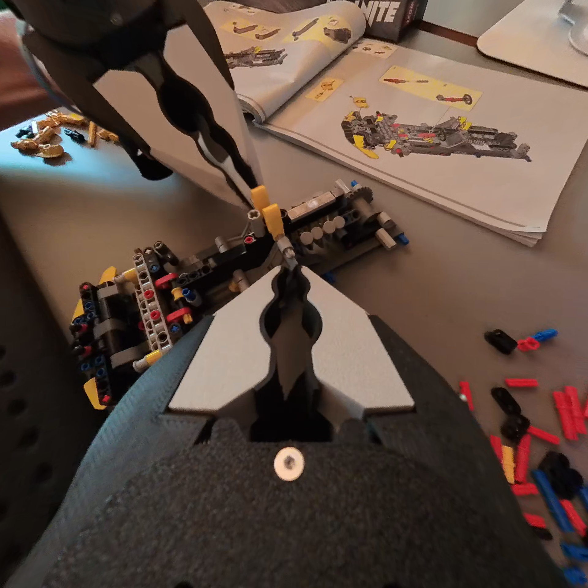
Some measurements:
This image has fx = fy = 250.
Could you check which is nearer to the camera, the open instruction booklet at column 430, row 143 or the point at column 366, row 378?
the point at column 366, row 378
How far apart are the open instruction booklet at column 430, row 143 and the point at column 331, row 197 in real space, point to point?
14.0 cm
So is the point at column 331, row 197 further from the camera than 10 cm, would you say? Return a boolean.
true
